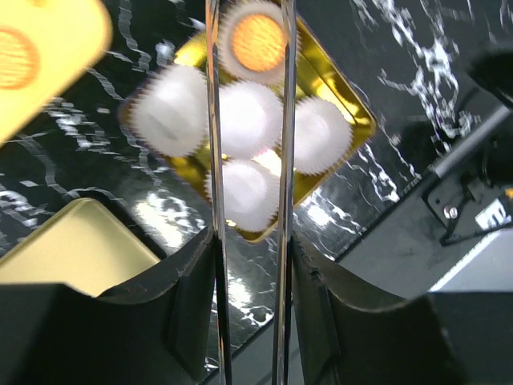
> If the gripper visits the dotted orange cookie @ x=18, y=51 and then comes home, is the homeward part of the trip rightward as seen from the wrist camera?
yes
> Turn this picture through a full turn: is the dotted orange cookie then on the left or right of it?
left
